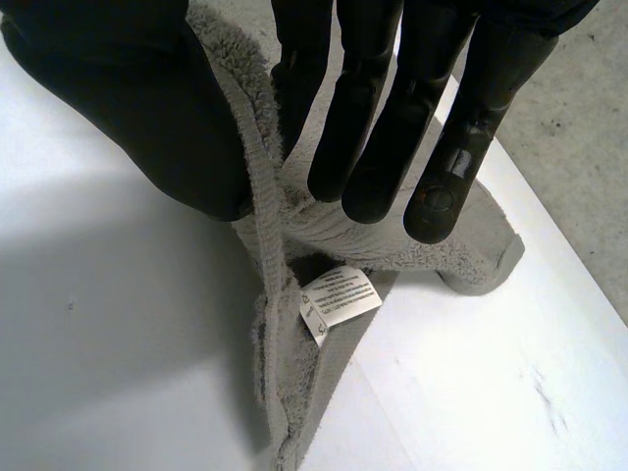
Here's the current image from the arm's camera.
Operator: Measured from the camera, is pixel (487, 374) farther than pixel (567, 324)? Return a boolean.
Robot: False
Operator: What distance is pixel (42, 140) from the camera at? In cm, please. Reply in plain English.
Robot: The distance from the camera to pixel (42, 140) comes out to 13.6 centimetres.
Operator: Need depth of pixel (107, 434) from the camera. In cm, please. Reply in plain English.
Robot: The camera sees pixel (107, 434) at a depth of 10.7 centimetres.
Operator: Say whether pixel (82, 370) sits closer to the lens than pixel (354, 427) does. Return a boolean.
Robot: True
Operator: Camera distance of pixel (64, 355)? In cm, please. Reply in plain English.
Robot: Pixel (64, 355) is at a depth of 11.0 centimetres.
